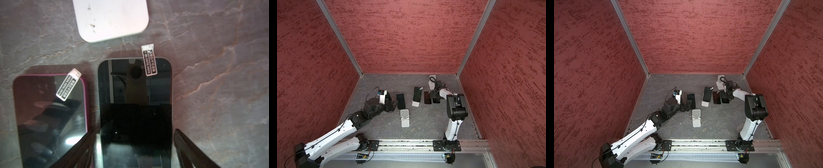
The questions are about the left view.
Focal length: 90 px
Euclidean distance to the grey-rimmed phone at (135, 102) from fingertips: 3 centimeters
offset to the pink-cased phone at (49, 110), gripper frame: Left: 8 centimeters; up: 2 centimeters; forward: 1 centimeter
